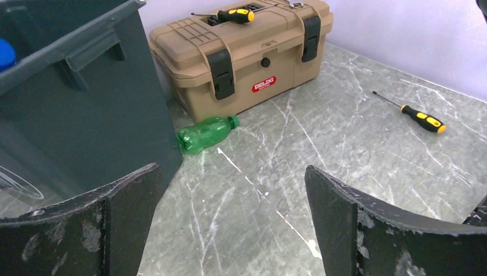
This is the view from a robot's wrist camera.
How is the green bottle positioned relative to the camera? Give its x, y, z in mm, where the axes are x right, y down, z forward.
(-95, -10, 575)
